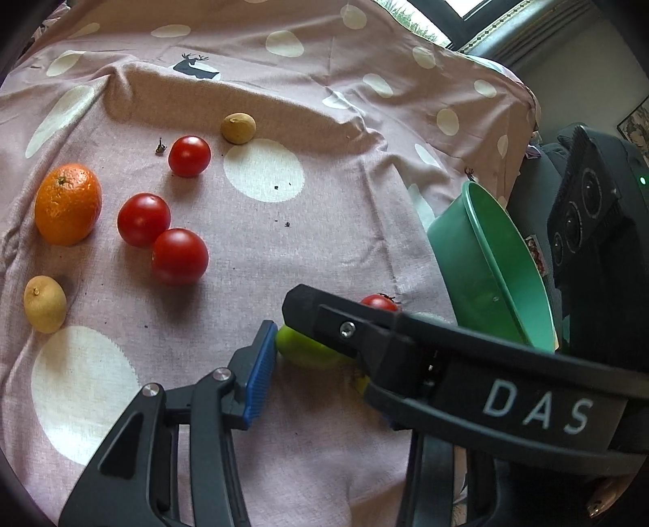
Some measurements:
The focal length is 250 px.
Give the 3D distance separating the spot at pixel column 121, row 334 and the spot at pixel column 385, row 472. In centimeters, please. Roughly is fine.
Around 14 centimeters.
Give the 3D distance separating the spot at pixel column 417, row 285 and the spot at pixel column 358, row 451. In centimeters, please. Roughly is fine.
Around 12 centimeters.
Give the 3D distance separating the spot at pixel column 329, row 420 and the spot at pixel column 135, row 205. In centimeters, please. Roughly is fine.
Around 15 centimeters.
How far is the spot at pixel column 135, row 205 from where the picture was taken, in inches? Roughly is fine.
Around 4 inches.
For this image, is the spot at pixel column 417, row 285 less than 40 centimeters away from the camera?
Yes.
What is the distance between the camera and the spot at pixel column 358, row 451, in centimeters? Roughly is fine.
Around 11 centimeters.
